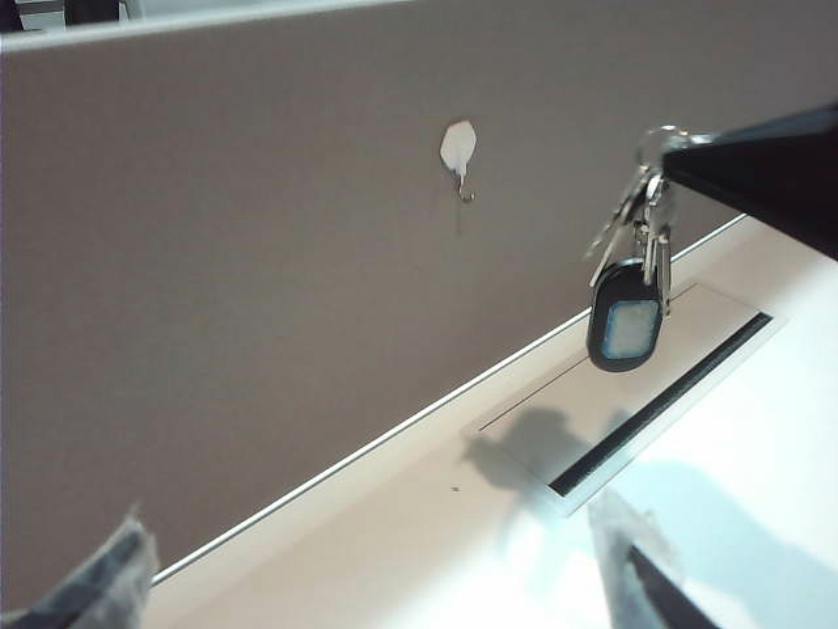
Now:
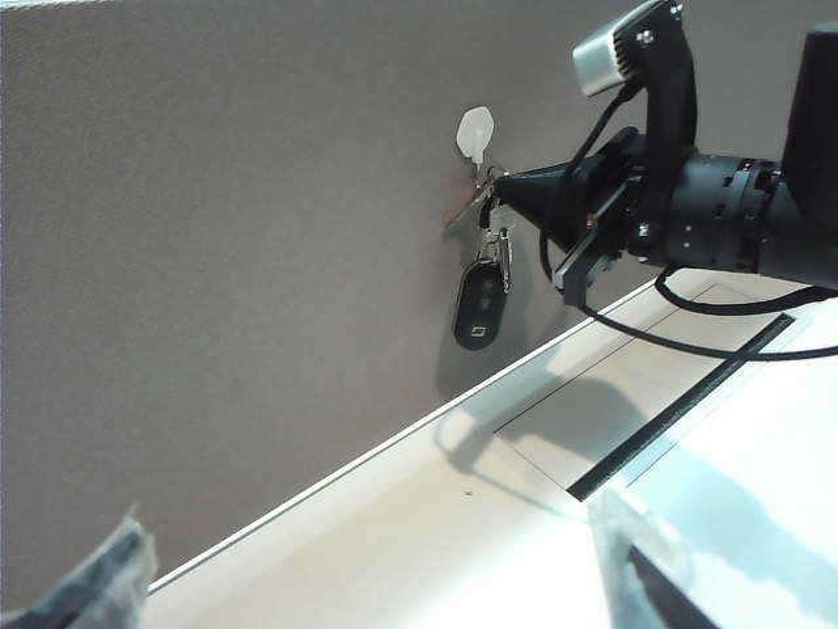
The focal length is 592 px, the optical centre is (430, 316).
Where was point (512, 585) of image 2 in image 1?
[497, 576]
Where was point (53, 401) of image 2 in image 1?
[57, 406]
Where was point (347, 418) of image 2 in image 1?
[338, 419]
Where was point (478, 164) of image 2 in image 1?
[462, 176]
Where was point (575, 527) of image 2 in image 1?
[558, 523]
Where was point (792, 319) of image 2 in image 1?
[769, 317]
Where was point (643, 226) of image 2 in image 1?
moved
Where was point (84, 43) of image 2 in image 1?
[87, 70]
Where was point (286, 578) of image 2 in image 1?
[279, 573]
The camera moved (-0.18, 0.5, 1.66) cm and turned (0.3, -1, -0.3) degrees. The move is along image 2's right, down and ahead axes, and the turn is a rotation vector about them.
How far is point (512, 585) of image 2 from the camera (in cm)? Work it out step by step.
Match in image 1: (497, 576)
Lens distortion: small
Without the rotation = (497, 576) rotated by (-0.3, 1, 0.3) degrees = (506, 581)
Disparity in x = 506 - 512 = -6 px, too small to triangulate
Depth by eye: about 39.4 cm
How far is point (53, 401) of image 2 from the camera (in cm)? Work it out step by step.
Match in image 1: (57, 406)
Lens distortion: small
Without the rotation = (57, 406) rotated by (-0.3, 1, 0.3) degrees = (71, 406)
Disparity in x = 71 - 53 = 18 px
Pixels from centre = 71 - 430 = -359 px
Depth = (focal length * move right - pixels from centre * move ahead) / disparity = (592 * (-0.18) - (-359) * 1.66) / 18 = (-106.56 - (-595.94)) / 18 = 489.38 / 18 = 27.2 cm
